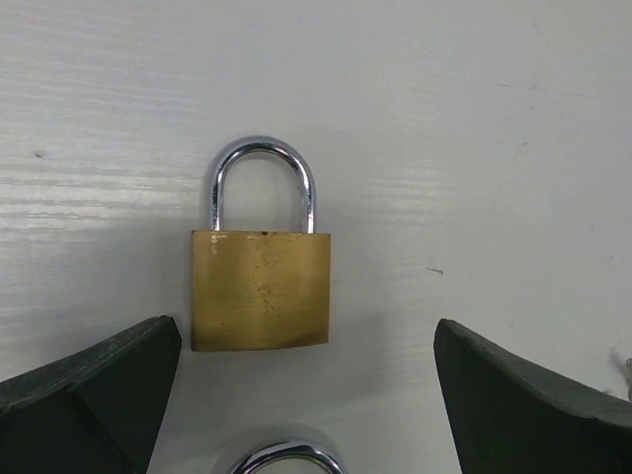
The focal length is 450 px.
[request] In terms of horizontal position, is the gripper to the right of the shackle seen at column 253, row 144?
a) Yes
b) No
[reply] a
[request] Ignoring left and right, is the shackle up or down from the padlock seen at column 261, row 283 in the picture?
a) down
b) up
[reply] b
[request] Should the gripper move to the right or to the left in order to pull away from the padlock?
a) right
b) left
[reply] a
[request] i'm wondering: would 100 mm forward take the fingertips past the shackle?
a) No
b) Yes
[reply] b
